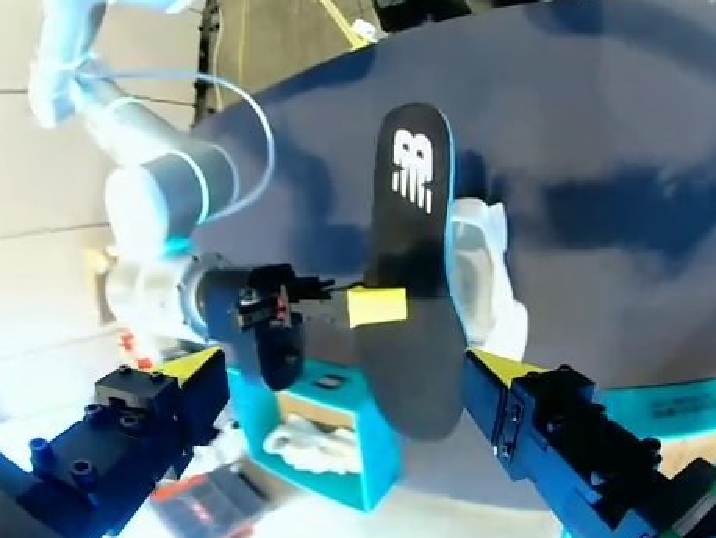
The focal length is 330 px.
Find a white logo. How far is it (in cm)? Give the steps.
Position in the image: (410, 149)
Opposite edges: (412, 135), (412, 204)
Size in the image = 204 - 135 = 69 px
Real size ~ 4.9 cm
Distance = focal length * real size / size in the image = 330 * 4.9 / 69 = 23.4 cm
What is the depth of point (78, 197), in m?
1.501
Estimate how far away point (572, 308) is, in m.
0.411
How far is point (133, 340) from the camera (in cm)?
162.3
